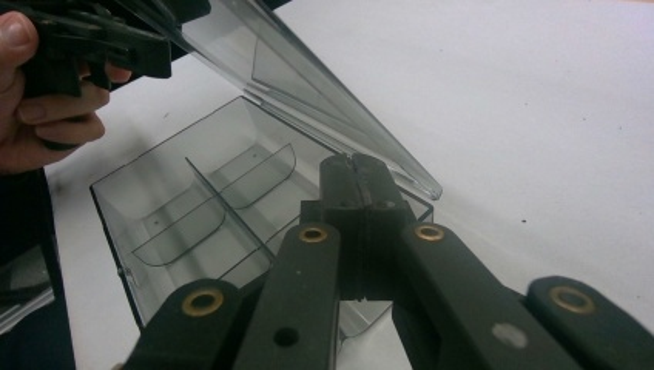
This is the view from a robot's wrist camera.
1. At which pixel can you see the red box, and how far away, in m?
I can't find the red box in this picture.
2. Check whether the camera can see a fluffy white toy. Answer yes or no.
no
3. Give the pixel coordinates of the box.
column 192, row 208
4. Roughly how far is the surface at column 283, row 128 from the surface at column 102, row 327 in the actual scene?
0.158 m
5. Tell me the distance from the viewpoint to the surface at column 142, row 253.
0.222 m
